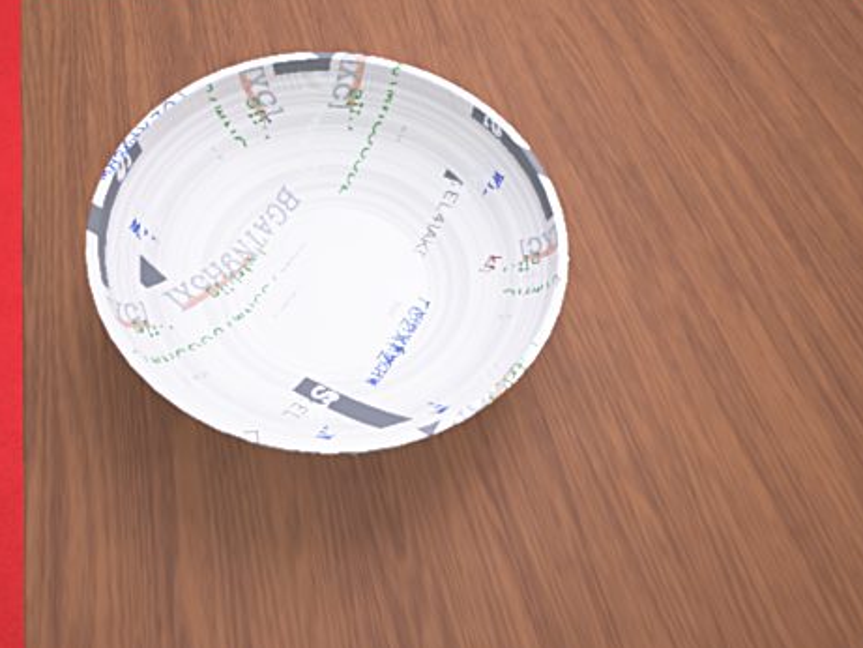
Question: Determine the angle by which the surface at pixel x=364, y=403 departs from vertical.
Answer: 51 deg

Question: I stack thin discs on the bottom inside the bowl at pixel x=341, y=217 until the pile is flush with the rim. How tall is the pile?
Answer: 70 mm

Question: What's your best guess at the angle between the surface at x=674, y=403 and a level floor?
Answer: 0 deg

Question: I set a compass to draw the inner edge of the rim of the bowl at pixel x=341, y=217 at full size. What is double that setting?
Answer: 238 mm

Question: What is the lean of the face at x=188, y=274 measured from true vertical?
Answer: 52 deg

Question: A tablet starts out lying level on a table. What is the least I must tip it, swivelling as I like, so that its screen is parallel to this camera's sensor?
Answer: 27 deg

